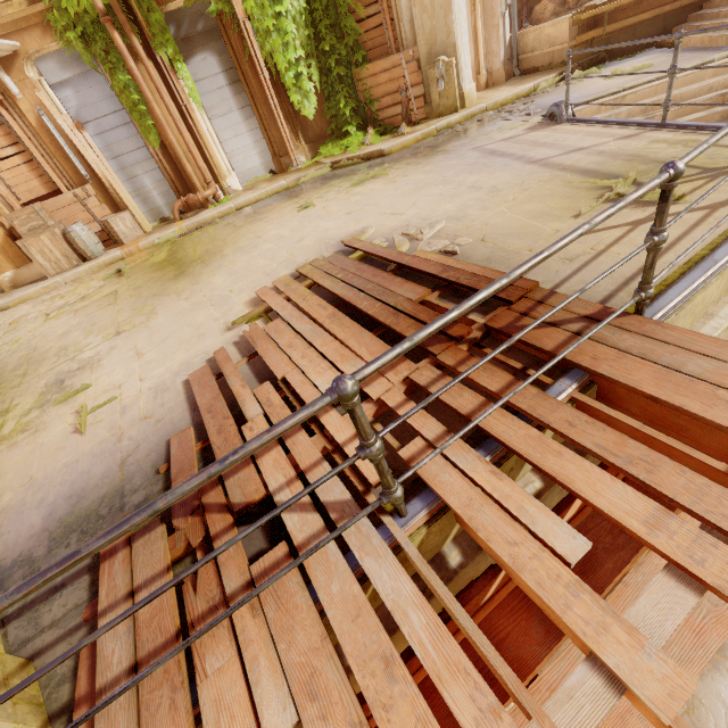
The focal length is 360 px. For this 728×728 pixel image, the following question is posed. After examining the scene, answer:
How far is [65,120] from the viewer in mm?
8648

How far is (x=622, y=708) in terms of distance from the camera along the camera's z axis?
1.63 metres

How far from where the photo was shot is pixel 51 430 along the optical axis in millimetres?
3717

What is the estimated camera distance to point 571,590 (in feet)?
4.57

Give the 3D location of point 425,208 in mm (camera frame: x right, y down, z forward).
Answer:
(913, -2288, 5363)

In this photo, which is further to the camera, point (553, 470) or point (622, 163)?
point (622, 163)

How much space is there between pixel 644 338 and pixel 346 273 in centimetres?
288

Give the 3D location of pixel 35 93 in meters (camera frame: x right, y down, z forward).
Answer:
(-7.38, -6.08, 8.19)

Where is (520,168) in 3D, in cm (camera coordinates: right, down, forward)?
(234, -292, 545)

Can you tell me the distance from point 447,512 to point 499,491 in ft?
0.97

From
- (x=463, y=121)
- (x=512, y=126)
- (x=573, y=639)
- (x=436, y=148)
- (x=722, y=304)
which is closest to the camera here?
(x=573, y=639)

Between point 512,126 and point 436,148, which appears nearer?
point 512,126

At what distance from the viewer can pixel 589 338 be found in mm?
2328

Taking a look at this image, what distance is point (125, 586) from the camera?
77.6 inches

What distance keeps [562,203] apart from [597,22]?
31.4 ft

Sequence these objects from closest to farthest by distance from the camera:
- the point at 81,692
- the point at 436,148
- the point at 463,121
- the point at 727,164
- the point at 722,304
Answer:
the point at 81,692 < the point at 722,304 < the point at 727,164 < the point at 436,148 < the point at 463,121

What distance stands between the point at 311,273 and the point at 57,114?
899cm

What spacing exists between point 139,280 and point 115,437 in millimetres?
4953

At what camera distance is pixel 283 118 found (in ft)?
33.4

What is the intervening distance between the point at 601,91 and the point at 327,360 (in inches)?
352

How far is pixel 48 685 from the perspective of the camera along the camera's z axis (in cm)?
182

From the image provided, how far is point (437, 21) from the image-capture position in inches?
348

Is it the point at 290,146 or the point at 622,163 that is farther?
the point at 290,146
